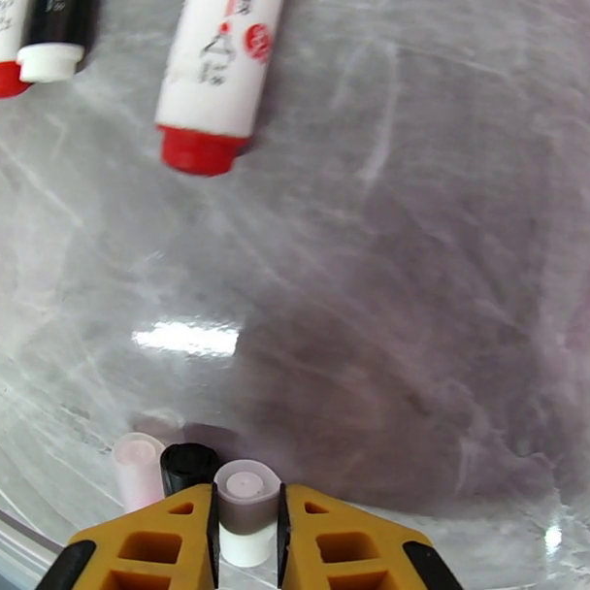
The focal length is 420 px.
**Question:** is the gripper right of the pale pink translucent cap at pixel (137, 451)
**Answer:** Yep

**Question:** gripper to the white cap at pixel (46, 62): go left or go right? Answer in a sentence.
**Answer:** From the hand's current position, the white cap at pixel (46, 62) is to the left.

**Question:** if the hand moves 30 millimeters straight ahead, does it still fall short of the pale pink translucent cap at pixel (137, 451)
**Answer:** Nope

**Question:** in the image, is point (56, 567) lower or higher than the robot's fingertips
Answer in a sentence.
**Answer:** Point (56, 567) is lower in the image.

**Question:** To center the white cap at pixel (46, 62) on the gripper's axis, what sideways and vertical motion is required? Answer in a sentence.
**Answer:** To line the gripper up with the white cap at pixel (46, 62) in its own frame, it should move 44 millimeters to the left and 98 millimeters up.

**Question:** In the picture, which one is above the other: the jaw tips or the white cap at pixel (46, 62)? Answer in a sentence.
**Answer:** In the picture, the white cap at pixel (46, 62) is above the jaw tips.

